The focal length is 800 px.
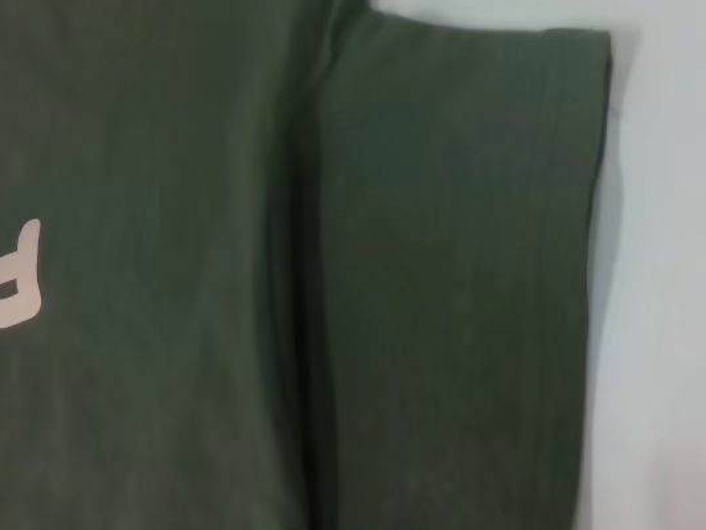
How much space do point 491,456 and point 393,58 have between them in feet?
0.48

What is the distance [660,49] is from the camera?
25.5 centimetres

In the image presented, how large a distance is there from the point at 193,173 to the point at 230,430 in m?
0.11

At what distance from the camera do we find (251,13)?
33.3 centimetres

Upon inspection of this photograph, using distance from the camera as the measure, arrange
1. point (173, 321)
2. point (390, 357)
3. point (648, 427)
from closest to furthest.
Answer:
point (648, 427), point (390, 357), point (173, 321)

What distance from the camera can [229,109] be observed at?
1.072 ft

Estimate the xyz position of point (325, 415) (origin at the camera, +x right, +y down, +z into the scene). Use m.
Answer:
(-0.009, 0.052, 0.279)

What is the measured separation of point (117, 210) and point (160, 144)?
1.36 inches

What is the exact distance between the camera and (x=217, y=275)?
1.018 ft

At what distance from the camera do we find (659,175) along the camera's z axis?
24.8cm

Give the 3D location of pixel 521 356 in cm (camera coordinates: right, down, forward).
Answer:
(5.3, 2.9, 25.4)

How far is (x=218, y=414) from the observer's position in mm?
297

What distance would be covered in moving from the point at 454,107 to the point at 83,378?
187mm

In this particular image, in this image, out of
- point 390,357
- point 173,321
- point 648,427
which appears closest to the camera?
point 648,427

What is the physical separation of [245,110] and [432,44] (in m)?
0.08

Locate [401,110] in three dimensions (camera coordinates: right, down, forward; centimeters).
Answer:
(1.7, -5.6, 28.9)

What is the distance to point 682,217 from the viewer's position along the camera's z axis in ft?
0.80

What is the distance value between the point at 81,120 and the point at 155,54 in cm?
4.8

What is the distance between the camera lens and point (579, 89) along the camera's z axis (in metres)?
0.26

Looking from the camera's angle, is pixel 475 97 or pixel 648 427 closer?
pixel 648 427

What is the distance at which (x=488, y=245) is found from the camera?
264mm

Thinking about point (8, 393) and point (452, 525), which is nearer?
point (452, 525)
